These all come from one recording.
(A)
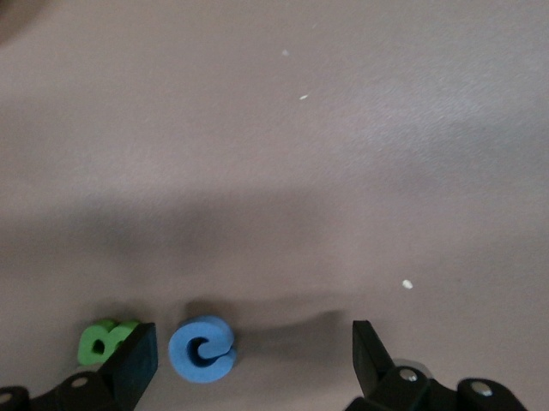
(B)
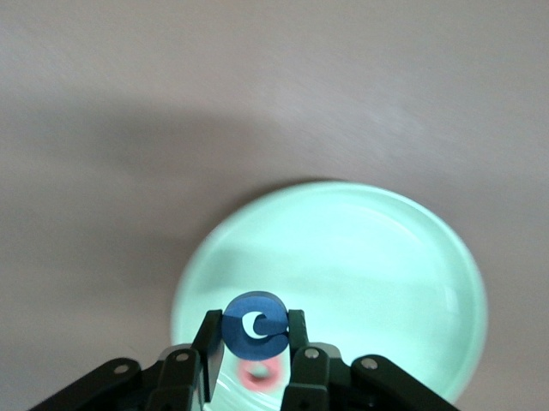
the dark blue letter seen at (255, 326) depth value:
0.145m
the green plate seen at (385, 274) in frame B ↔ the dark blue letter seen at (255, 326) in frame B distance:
0.117m
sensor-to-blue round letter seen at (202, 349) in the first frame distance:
0.160m
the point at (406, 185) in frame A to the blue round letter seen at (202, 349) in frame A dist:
0.125m
